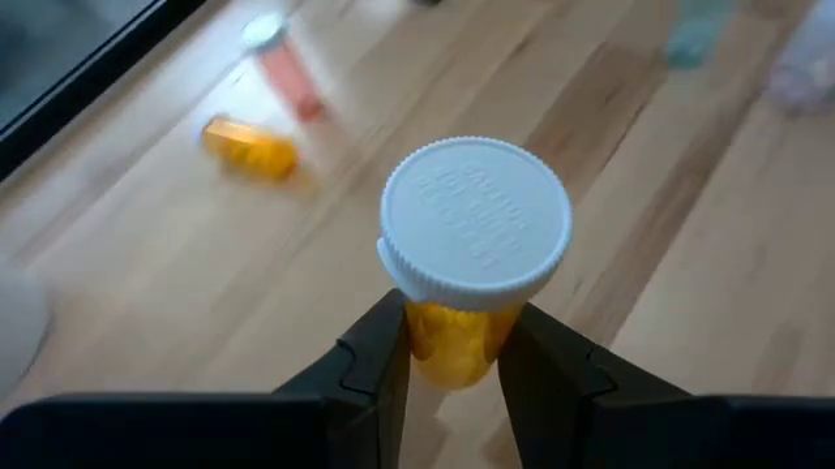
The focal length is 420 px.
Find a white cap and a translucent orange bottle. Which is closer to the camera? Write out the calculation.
White cap: pixel (476, 206), depth ≈ 6.3 cm
Translucent orange bottle: pixel (268, 43), depth ≈ 22.6 cm
Depths: 6.3 < 22.6
Closer: white cap
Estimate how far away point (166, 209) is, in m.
0.268
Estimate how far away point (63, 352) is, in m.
0.236
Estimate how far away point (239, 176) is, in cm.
26.7
